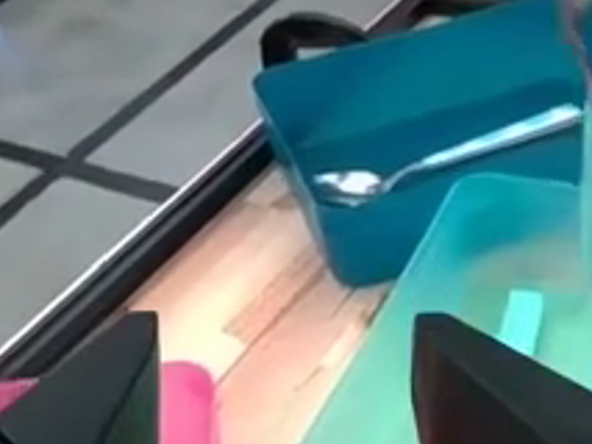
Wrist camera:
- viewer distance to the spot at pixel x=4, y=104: 2645 mm
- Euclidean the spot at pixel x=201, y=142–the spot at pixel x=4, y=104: 761 mm
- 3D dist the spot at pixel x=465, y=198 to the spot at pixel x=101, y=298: 226 mm
